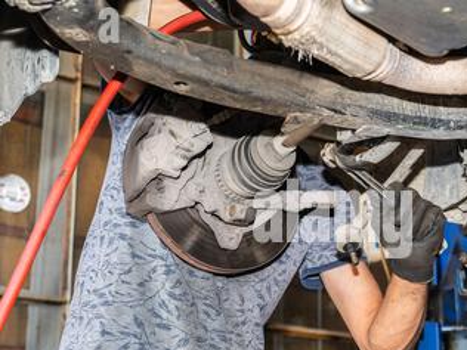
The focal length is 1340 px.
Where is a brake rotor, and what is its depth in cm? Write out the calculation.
Location: (207, 247)
Edge pixels: (152, 229), (281, 253)
Span in pixels = √((281 - 152)² + (253 - 229)²) = 131 px
True span ≈ 23.9 cm
Distance from the camera = focal length · true span / span in pixels = 1340 · 23.9 / 131 = 244.5 cm
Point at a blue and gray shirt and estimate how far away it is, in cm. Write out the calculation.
Location: (178, 309)
Edge pixels: (77, 282), (263, 327)
Span in pixels = √((263 - 77)² + (327 - 282)²) = 191 px
True span ≈ 35.1 cm
Distance from the camera = focal length · true span / span in pixels = 1340 · 35.1 / 191 = 246.3 cm
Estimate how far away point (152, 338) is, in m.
2.442
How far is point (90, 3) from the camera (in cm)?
188.0
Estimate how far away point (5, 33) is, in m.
2.059
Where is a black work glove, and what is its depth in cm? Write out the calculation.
Location: (413, 234)
Edge pixels: (404, 186), (420, 282)
Span in pixels = √((420 - 404)² + (282 - 186)²) = 97 px
True span ≈ 17.5 cm
Distance from the camera = focal length · true span / span in pixels = 1340 · 17.5 / 97 = 241.8 cm
